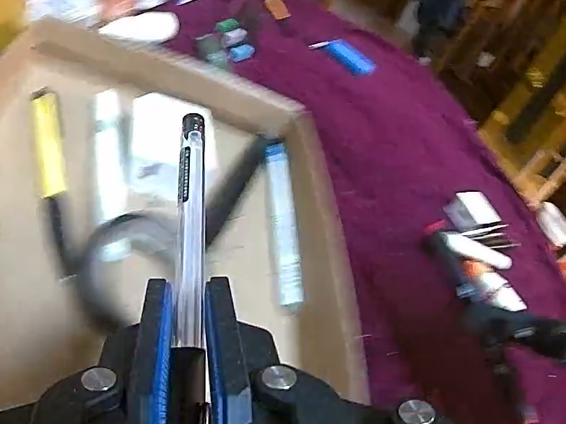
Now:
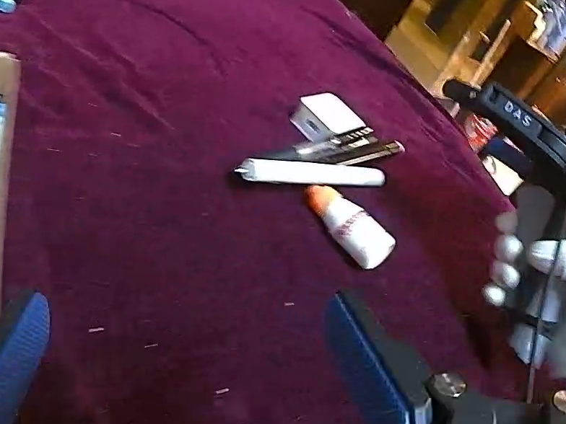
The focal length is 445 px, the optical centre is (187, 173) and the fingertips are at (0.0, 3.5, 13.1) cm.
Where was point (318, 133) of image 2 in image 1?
[466, 222]
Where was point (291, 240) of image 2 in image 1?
[460, 297]
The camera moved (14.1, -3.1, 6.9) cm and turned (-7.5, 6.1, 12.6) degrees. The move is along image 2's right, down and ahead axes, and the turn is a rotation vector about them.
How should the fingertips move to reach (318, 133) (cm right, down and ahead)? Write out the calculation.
Same point in image 1: (466, 222)
Lens distortion: too large to triangulate
Depth ≈ 36.2 cm
Right of the camera ≈ 11.0 cm
Down from the camera ≈ -3.3 cm
Offset = (right, down, depth) - fingertips = (11.0, -3.3, 36.2) - (0.0, 3.5, 13.1) = (11.0, -6.8, 23.1) cm
Between the fingers? no
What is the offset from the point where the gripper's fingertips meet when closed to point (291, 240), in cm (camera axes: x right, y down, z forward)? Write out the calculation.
Same point in image 1: (460, 297)
Lens distortion: too large to triangulate
Depth ≈ 28.3 cm
Right of the camera ≈ 6.8 cm
Down from the camera ≈ 4.4 cm
Offset = (right, down, depth) - fingertips = (6.8, 4.4, 28.3) - (0.0, 3.5, 13.1) = (6.8, 0.9, 15.2) cm
Between the fingers? no
